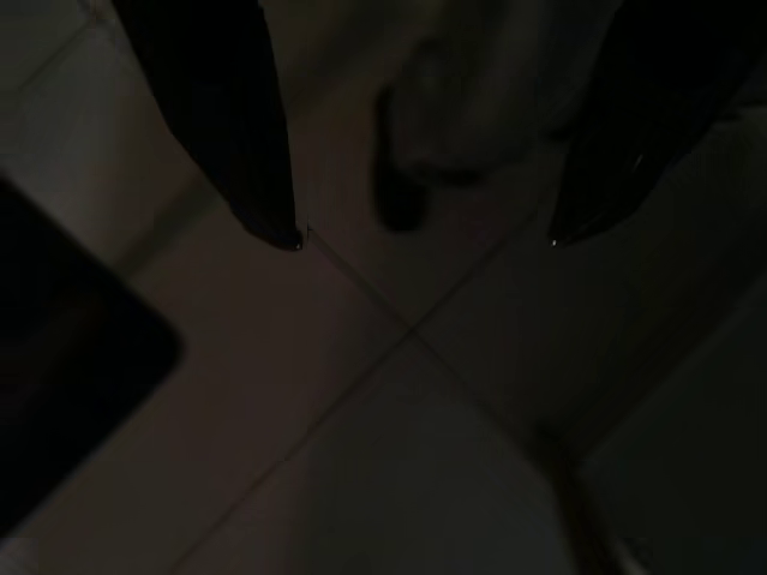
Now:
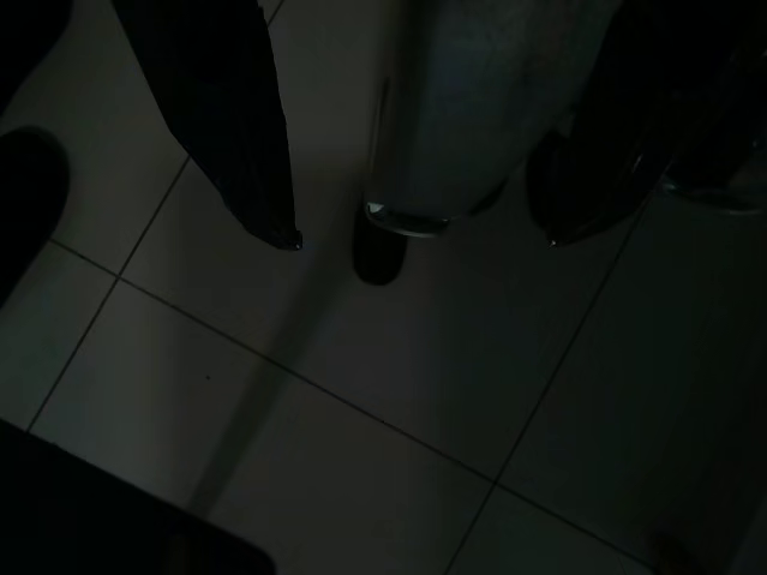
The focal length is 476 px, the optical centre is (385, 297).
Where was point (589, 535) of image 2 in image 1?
[486, 408]
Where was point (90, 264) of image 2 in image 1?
out of view
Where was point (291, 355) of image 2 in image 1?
hidden
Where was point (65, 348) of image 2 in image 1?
[22, 67]
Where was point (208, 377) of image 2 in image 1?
[165, 143]
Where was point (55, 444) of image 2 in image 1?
out of view
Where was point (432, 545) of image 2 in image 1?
[338, 373]
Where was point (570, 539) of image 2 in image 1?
[468, 406]
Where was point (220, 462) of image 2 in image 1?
[154, 231]
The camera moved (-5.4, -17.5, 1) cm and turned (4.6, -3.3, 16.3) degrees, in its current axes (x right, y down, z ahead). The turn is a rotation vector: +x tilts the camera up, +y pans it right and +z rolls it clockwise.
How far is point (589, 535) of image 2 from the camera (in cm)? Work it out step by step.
Same point in image 1: (486, 408)
Lens distortion: small
Corrected for the turn = (486, 408) rotated by (-4.6, 3.3, -16.3) degrees = (551, 412)
Shift in y = 412 - 535 = -123 px
Pixels from centre = 412 - 297 = 115 px
Depth = (focal length · move down - pixels from centre · move ahead) / shift = (476 · (-17.5) - 115 · 1) / (-123) = (-8330 - 115) / (-123) = -8445 / (-123) = 68.7 cm
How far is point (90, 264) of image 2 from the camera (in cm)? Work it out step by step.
Same point in image 1: out of view, so can't triangulate
Depth ≈ 63.1 cm
